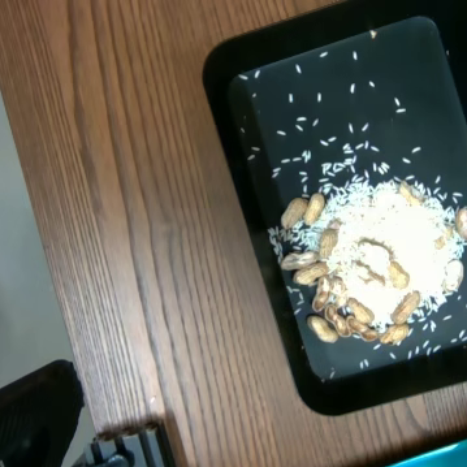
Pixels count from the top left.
How close are the fingertips to the black tray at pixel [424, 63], distance-wise, in cm? Number only. Answer: 29.5
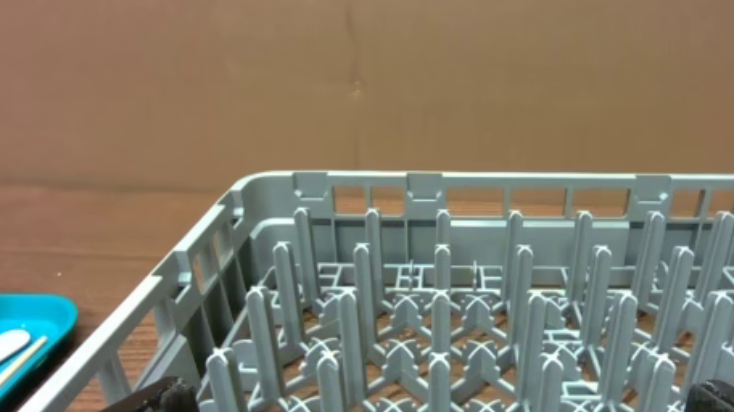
How close are the fingertips to the white utensil at pixel [10, 343], distance-wise, in cm? Number only. Answer: 42.3
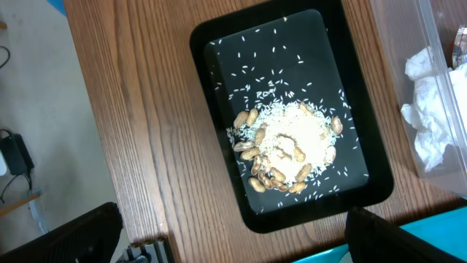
How close are the fingertips to the black tray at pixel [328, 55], distance-wise, in cm? Number only. Answer: 28.8
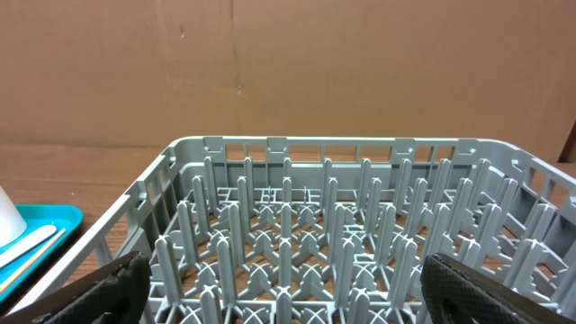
How close are the fingertips to the teal tray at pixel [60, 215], distance-wise, in cm? Number only. Answer: 44.5
